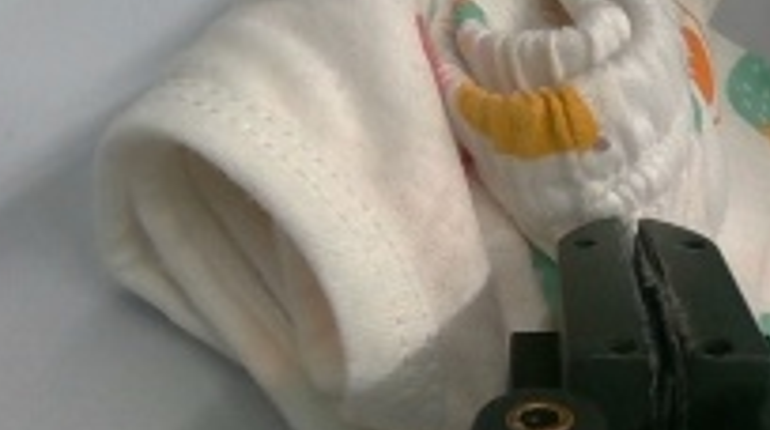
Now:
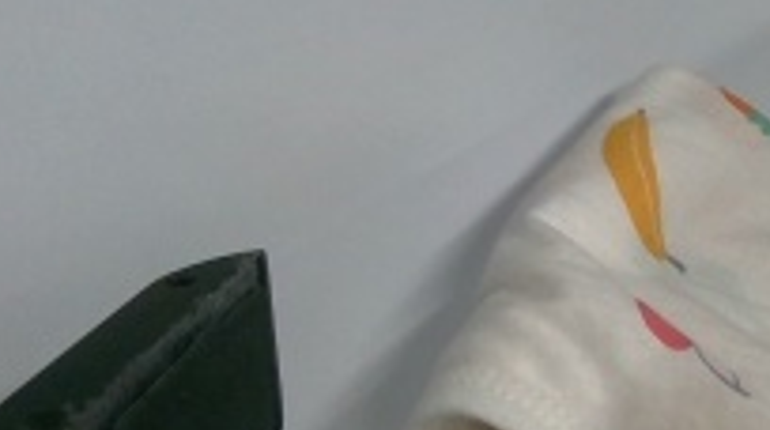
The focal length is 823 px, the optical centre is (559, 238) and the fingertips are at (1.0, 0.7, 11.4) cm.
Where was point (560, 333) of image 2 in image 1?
[311, 50]
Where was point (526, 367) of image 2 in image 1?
[258, 88]
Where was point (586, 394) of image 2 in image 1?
[335, 125]
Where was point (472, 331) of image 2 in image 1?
[196, 46]
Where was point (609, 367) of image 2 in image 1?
[369, 94]
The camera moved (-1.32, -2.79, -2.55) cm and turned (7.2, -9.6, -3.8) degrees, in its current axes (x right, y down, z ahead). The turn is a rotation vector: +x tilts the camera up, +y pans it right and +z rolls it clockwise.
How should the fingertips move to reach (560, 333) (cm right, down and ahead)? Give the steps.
In image 1: (311, 50)
Lens distortion: small
With the camera's turn undone = (311, 50) rotated by (-7.2, 9.6, 3.8) degrees = (468, 150)
Parallax in y = 150 − 333 = -183 px
Pixels from centre = 150 − 238 = -88 px
Depth = (focal length × move down − pixels from centre × move ahead) ÷ parallax = (823 × (-2.79) − (-88) × (-2.55)) ÷ (-183) = (-2296.17 − 224.4) ÷ (-183) = -2520.57 ÷ (-183) = 13.8 cm
Right of the camera = (x − centre x) × depth ÷ focal length = (560 − 559) × 13.8 ÷ 823 = 0.0 cm
Down from the camera = (y − centre y) × depth ÷ focal length = (333 − 238) × 13.8 ÷ 823 = 1.6 cm
From the fingertips = (right, down, depth) − fingertips = (0.0, 1.6, 13.8) − (1.0, 0.7, 11.4) = (-1.0, 0.9, 2.4) cm
Between the fingers? no
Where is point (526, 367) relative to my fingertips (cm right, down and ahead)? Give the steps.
In image 1: (258, 88)
Lens distortion: small
With the camera's turn undone = (258, 88) rotated by (-7.2, 9.6, 3.8) degrees = (417, 183)
Parallax in y = 183 − 367 = -184 px
Pixels from centre = 183 − 238 = -55 px
Depth = (focal length × move down − pixels from centre × move ahead) ÷ parallax = (823 × (-2.79) − (-55) × (-2.55)) ÷ (-184) = (-2296.17 − 140.25) ÷ (-184) = -2436.42 ÷ (-184) = 13.2 cm
Right of the camera = (x − centre x) × depth ÷ focal length = (526 − 559) × 13.2 ÷ 823 = -0.5 cm
Down from the camera = (y − centre y) × depth ÷ focal length = (367 − 238) × 13.2 ÷ 823 = 2.1 cm
From the fingertips = (right, down, depth) − fingertips = (-0.5, 2.1, 13.2) − (1.0, 0.7, 11.4) = (-1.5, 1.4, 1.8) cm
Between the fingers? no
